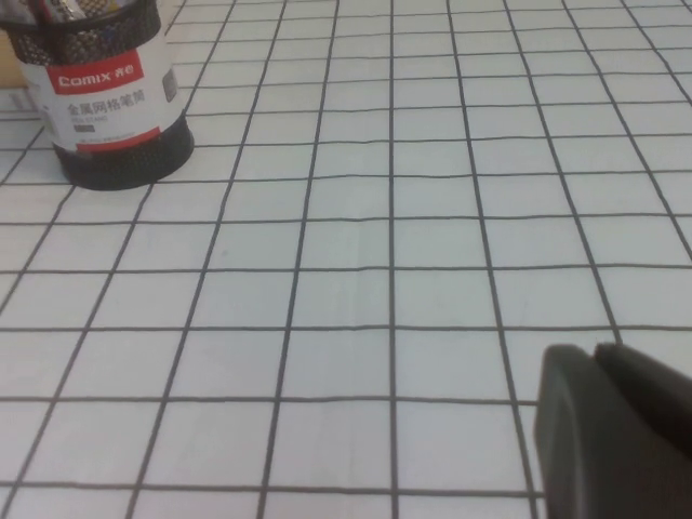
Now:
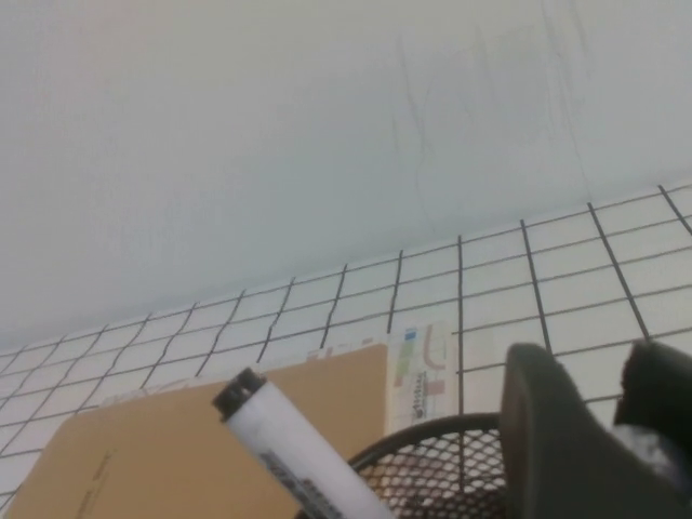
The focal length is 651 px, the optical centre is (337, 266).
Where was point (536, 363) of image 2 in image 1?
on the gripper
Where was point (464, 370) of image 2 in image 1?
[176, 24]
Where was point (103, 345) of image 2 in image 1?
out of view
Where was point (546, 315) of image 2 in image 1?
[238, 4]
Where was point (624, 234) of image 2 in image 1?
out of view
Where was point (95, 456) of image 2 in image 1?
out of view
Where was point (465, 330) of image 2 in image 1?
[187, 5]
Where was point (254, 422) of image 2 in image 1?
out of view
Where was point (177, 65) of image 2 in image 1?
out of view
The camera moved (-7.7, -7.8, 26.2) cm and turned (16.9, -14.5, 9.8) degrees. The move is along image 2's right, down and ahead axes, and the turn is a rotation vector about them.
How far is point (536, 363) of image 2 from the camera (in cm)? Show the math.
Same point in image 1: it moves with the camera, so can't triangulate
Estimated depth ~ 10.5 cm
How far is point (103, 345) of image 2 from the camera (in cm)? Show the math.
Same point in image 1: out of view, so can't triangulate
Estimated depth ~ 59.0 cm
